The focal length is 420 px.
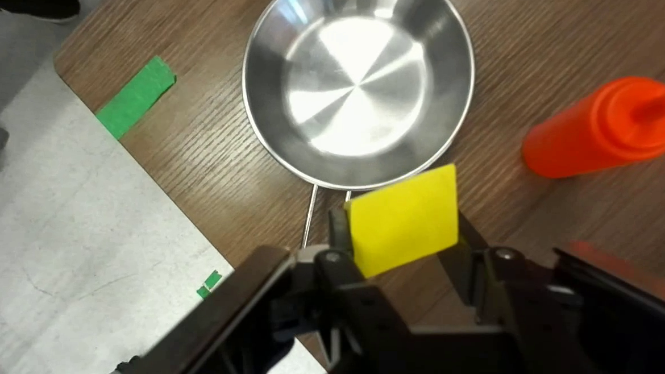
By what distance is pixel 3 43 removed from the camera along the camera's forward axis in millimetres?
1027

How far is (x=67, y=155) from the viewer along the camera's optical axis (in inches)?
39.17

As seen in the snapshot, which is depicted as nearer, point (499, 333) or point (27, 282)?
point (499, 333)

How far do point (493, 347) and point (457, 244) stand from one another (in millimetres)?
63

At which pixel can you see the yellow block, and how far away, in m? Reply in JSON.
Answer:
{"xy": [400, 217], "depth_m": 0.148}

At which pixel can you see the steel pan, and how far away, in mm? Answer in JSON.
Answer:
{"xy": [358, 89], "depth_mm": 271}

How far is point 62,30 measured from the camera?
1.018 metres

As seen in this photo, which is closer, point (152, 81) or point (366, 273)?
point (366, 273)

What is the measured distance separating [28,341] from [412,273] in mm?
1138

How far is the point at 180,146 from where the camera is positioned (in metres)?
0.279

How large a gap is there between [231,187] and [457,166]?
0.147 metres

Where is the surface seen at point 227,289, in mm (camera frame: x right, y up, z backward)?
(-28, -27, -109)

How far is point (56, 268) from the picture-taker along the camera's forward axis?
0.998m

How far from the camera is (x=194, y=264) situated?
0.970 m

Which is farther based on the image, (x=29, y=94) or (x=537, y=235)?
(x=29, y=94)

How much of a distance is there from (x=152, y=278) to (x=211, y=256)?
15.1 centimetres

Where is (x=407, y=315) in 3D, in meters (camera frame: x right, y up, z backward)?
(0.048, -0.083, -0.268)

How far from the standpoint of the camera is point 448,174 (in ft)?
0.485

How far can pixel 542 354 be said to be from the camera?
0.079 m
